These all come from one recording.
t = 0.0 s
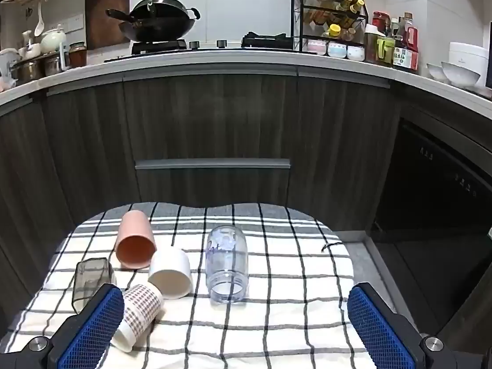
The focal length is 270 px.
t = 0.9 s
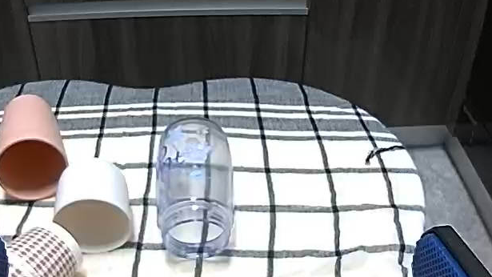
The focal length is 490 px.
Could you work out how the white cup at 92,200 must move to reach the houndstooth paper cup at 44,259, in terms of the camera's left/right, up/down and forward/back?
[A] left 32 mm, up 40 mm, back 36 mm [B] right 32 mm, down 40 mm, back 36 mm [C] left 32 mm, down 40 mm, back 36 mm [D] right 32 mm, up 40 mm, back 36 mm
C
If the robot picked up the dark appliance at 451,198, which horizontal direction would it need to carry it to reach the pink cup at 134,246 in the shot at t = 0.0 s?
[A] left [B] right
A
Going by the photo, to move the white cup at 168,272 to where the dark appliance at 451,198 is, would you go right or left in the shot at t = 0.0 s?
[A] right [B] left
A
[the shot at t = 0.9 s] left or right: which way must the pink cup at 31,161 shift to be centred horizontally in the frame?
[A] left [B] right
B
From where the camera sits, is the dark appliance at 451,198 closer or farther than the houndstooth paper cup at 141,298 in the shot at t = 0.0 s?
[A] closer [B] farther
B
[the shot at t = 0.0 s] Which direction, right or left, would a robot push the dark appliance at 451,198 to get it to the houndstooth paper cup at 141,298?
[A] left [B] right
A
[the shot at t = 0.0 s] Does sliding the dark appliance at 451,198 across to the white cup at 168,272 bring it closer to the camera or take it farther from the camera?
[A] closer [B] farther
A
